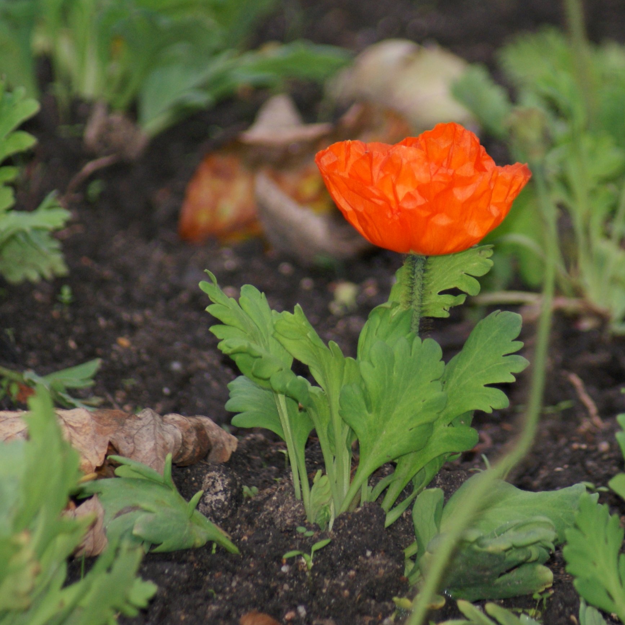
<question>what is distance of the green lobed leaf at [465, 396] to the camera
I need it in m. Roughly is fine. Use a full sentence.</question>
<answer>The distance between the lens and the green lobed leaf at [465, 396] is 0.49 m.</answer>
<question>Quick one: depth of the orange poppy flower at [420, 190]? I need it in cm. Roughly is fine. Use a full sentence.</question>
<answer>From the viewpoint of this photo, the orange poppy flower at [420, 190] is 45 cm away.</answer>
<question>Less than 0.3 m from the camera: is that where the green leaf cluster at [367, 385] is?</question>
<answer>no</answer>
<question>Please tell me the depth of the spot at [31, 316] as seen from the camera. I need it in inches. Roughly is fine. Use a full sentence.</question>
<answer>The estimated depth of the spot at [31, 316] from the camera is 23 in.</answer>
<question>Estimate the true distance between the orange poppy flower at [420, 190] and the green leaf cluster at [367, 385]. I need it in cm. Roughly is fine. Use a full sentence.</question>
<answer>The distance from the orange poppy flower at [420, 190] to the green leaf cluster at [367, 385] is 7 cm.</answer>
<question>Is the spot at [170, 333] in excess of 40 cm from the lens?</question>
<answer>yes</answer>
